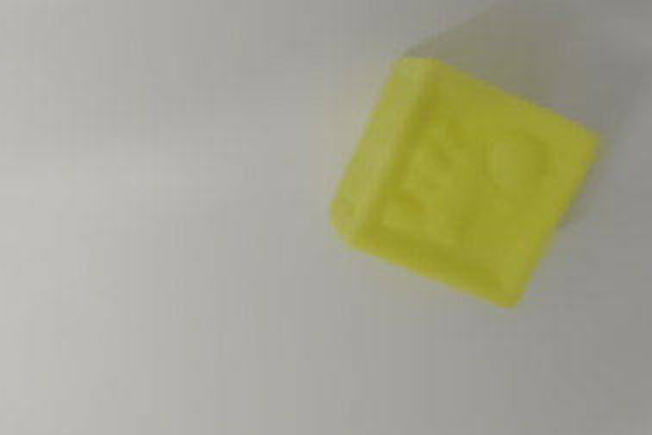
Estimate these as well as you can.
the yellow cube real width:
6.3 centimetres
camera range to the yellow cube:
24.0 centimetres
